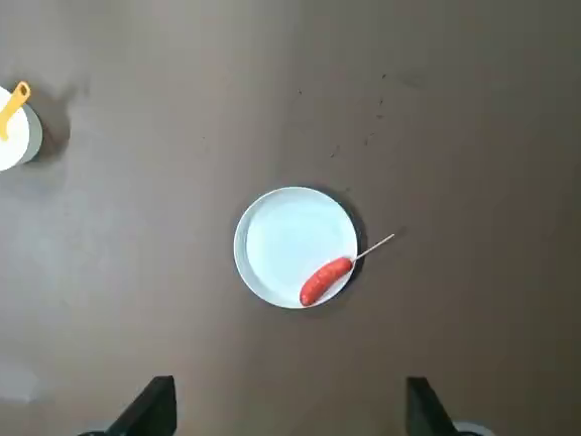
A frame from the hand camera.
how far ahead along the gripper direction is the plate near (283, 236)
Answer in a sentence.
Looking down the gripper's axis, the fingertips are behind the plate near (283, 236) by 17.1 in.

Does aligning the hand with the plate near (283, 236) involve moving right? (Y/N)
N.

